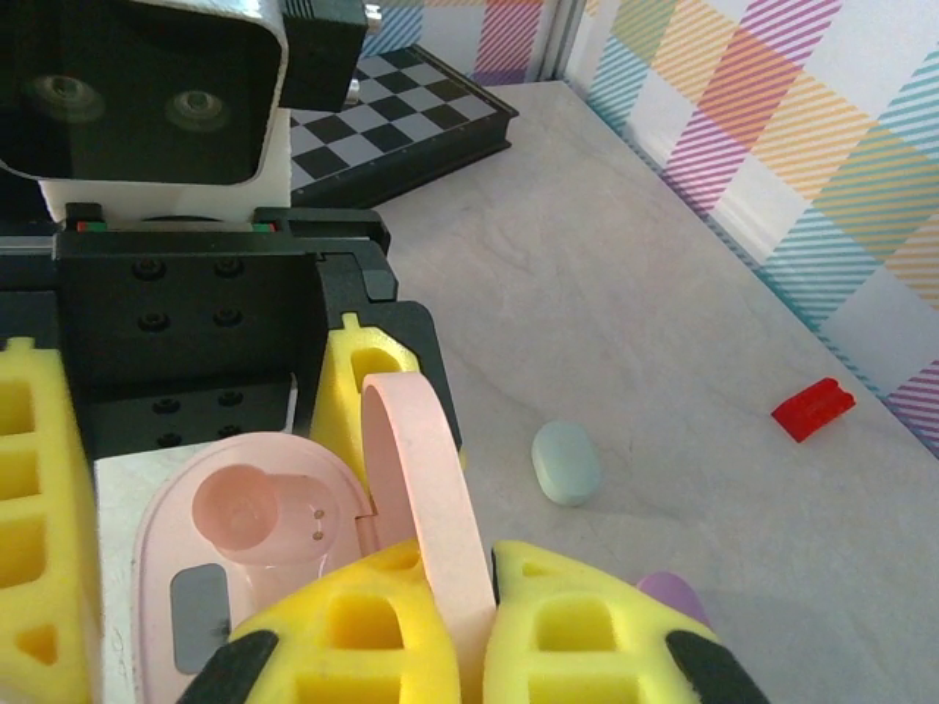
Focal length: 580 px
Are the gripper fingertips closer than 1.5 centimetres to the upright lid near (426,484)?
nope

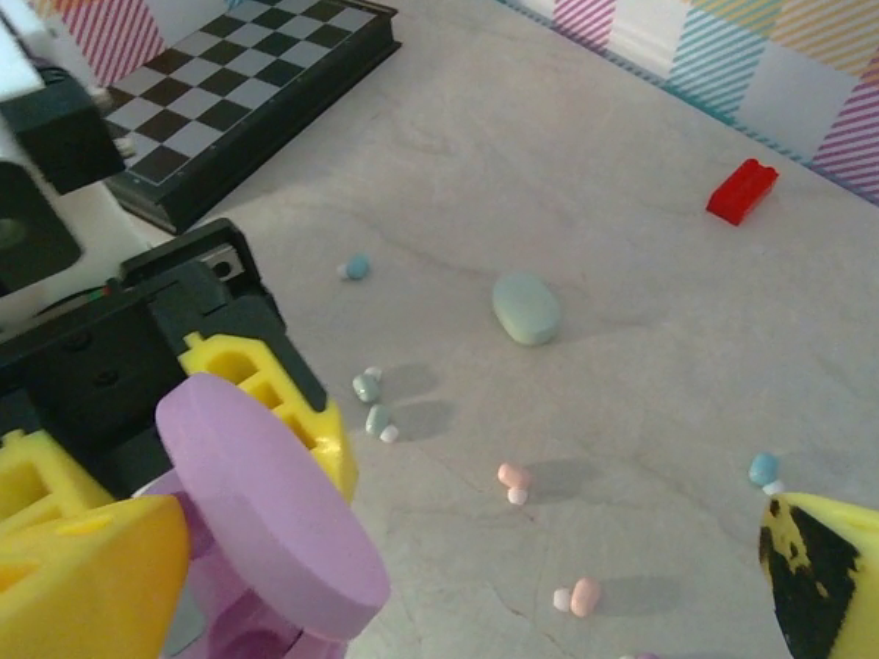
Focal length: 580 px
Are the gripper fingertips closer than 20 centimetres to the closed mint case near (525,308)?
nope

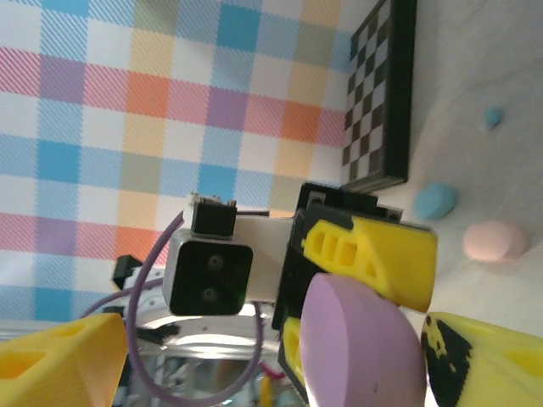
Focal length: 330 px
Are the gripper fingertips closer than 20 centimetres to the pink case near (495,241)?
nope

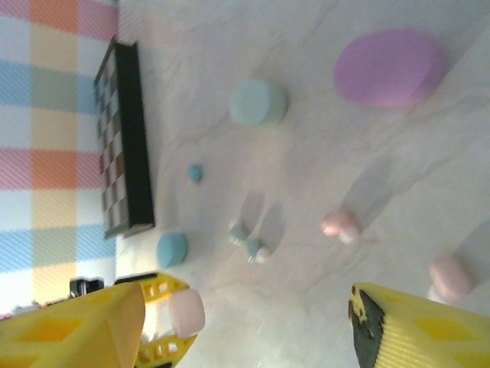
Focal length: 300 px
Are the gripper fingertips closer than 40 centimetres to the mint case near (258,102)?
yep

